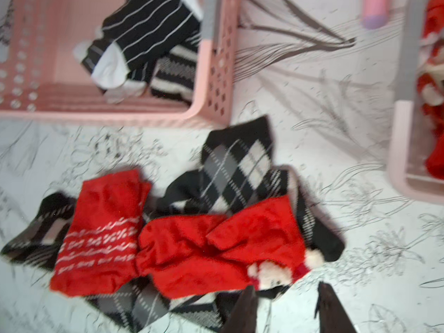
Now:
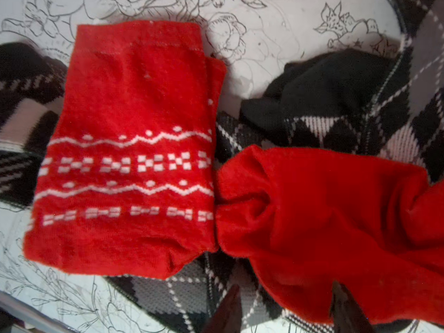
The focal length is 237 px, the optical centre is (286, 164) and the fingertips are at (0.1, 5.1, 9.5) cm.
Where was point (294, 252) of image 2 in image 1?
[165, 265]
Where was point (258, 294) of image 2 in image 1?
[157, 295]
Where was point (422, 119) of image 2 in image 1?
[226, 193]
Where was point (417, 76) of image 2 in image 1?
[214, 177]
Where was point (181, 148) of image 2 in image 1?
[123, 228]
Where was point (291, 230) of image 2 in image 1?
[164, 255]
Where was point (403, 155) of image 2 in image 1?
[220, 211]
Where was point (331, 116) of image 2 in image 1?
[184, 200]
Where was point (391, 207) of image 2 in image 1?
[208, 236]
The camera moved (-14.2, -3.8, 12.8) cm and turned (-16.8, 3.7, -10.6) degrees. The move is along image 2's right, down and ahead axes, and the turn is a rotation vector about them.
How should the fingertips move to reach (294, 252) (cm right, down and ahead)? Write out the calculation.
Match in image 1: (165, 265)
Lens distortion: small
Corrected for the turn = (165, 265) rotated by (16.8, -3.7, 10.6) degrees = (144, 169)
Disparity in x = 144 - 294 = -150 px
Pixels from centre = 144 - 286 = -142 px
Depth = (focal length × move right - pixels from centre × move ahead) / disparity = (237 × (-14.2) - (-142) × 12.8) / (-150) = (-3365.4 - (-1817.6)) / (-150) = -1547.8 / (-150) = 10.3 cm
Right of the camera ≈ 0.3 cm
Down from the camera ≈ 3.6 cm
From the fingertips = (right, down, depth) - fingertips = (0.3, 3.6, 10.3) - (0.1, 5.1, 9.5) = (0.2, -1.5, 0.8) cm
Would closing now pinch that exact spot? maybe
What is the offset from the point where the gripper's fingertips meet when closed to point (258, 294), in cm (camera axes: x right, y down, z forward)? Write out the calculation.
Match in image 1: (157, 295)
Lens distortion: small
Corrected for the turn = (157, 295) rotated by (16.8, -3.7, 10.6) degrees = (135, 194)
Disparity in x = 135 - 258 = -123 px
Pixels from centre = 135 - 286 = -151 px
Depth = (focal length × move right - pixels from centre × move ahead) / disparity = (237 × (-14.2) - (-151) × 12.8) / (-123) = (-3365.4 - (-1932.8)) / (-123) = -1432.6 / (-123) = 11.6 cm
Right of the camera ≈ -1.4 cm
Down from the camera ≈ 5.9 cm
From the fingertips = (right, down, depth) - fingertips = (-1.4, 5.9, 11.6) - (0.1, 5.1, 9.5) = (-1.5, 0.8, 2.1) cm
Would closing now pinch that exact spot? no
